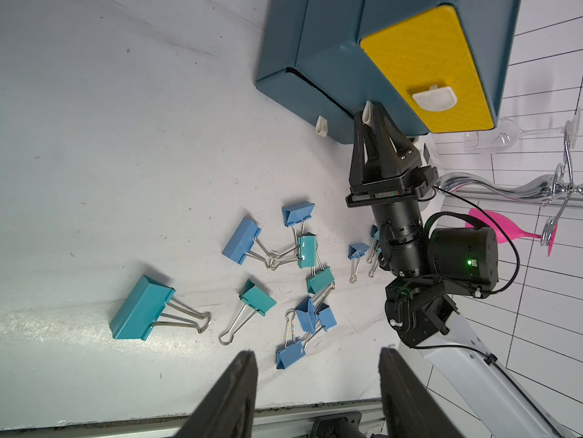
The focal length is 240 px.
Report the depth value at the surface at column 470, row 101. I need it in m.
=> Roughly 0.222 meters.
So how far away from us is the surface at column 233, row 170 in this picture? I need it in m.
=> Roughly 0.306 meters.
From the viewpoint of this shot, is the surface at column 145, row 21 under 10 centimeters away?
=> No.
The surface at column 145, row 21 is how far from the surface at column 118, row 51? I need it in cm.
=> Roughly 3.7 centimeters.
